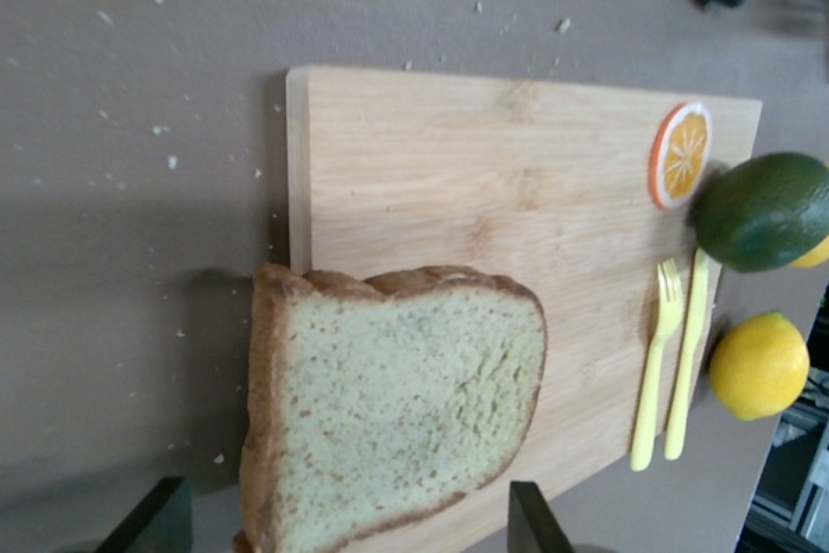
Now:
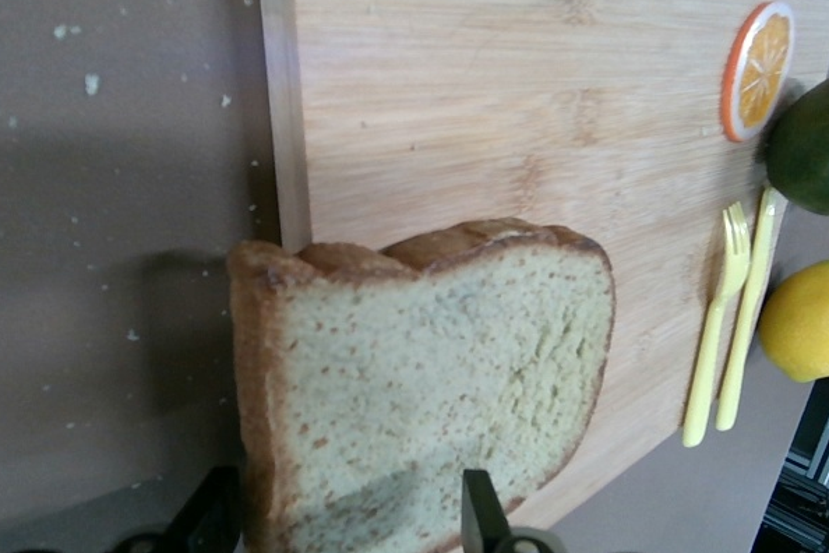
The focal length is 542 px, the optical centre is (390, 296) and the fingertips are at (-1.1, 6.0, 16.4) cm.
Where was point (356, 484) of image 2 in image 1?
[328, 452]
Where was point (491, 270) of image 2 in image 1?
[442, 301]
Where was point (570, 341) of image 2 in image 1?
[507, 366]
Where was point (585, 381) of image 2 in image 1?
[521, 402]
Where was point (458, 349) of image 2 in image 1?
[414, 359]
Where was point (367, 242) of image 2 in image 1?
[353, 273]
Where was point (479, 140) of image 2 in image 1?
[439, 205]
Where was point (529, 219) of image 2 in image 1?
[478, 265]
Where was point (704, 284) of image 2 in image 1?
[643, 326]
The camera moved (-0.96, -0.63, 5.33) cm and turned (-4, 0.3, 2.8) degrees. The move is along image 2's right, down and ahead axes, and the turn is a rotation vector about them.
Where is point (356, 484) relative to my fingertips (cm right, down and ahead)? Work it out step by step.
Same point in image 1: (328, 452)
Lens distortion: small
Without the rotation = (328, 452) rotated by (4, -0.3, -2.8) degrees = (333, 415)
Disparity in y = 415 - 484 = -69 px
Pixels from centre = 415 - 296 = 119 px
Depth = (focal length * move down - pixels from centre * move ahead) / disparity = (542 * (-0.63) - 119 * 5.33) / (-69) = (-341.46 - 634.27) / (-69) = -975.73 / (-69) = 14.1 cm
Right of the camera = (x - centre x) * depth / focal length = (356 - 390) * 14.1 / 542 = -0.9 cm
Down from the camera = (y - centre y) * depth / focal length = (484 - 296) * 14.1 / 542 = 4.9 cm
From the fingertips = (right, down, depth) - fingertips = (-0.9, 4.9, 14.1) - (-1.1, 6.0, 16.4) = (0.2, -1.1, -2.3) cm
Would the fingertips close on that exact spot? maybe
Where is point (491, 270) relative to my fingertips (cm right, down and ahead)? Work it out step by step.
Same point in image 1: (442, 301)
Lens distortion: small
Without the rotation = (442, 301) rotated by (4, -0.3, -2.8) degrees = (438, 261)
Disparity in x = 438 - 491 = -53 px
Pixels from centre = 438 - 390 = 48 px
Depth = (focal length * move right - pixels from centre * move ahead) / disparity = (542 * (-0.96) - 48 * 5.33) / (-53) = (-520.32 - 255.84) / (-53) = -776.16 / (-53) = 14.6 cm
Right of the camera = (x - centre x) * depth / focal length = (491 - 390) * 14.6 / 542 = 2.7 cm
Down from the camera = (y - centre y) * depth / focal length = (270 - 296) * 14.6 / 542 = -0.7 cm
From the fingertips = (right, down, depth) - fingertips = (2.7, -0.7, 14.6) - (-1.1, 6.0, 16.4) = (3.8, -6.7, -1.8) cm
Would the fingertips close on that exact spot? no
